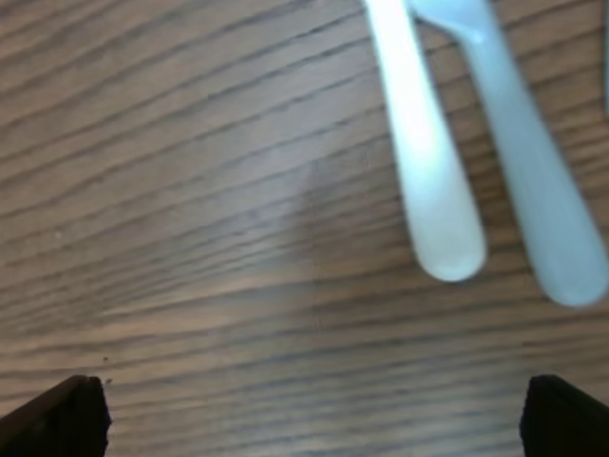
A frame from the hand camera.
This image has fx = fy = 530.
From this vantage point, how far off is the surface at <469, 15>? ~16.0 cm
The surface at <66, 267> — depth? ~20.2 cm
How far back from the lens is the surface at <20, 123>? ~19.3 cm
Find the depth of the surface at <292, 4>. ~16.9 cm
